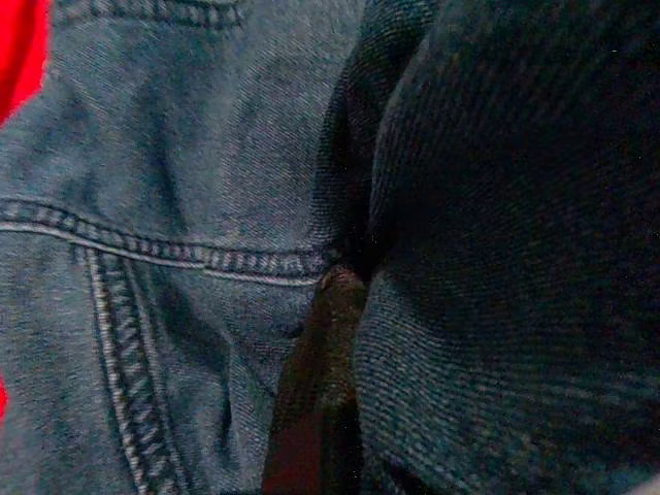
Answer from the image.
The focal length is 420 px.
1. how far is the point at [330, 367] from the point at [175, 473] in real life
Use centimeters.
roughly 6.1 centimeters
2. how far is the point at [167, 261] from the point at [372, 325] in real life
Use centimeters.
roughly 6.2 centimeters
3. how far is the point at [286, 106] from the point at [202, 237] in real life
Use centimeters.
roughly 3.6 centimeters
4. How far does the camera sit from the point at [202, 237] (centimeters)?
roughly 9.9 centimeters
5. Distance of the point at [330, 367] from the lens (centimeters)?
roughly 6.3 centimeters
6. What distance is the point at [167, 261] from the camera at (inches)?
roughly 4.1 inches
